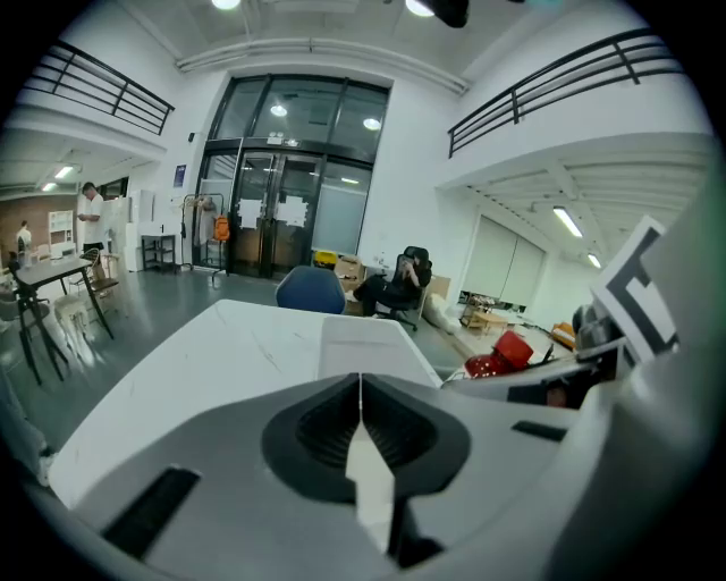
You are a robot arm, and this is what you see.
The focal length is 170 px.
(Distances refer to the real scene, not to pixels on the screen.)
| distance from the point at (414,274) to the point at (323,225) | 191cm. |
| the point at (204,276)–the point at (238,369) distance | 351cm. |
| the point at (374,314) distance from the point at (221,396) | 200cm. |
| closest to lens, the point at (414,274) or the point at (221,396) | The point at (221,396). |
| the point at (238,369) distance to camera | 29cm. |
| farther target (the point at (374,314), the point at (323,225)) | The point at (323,225). |
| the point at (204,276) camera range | 252cm. |
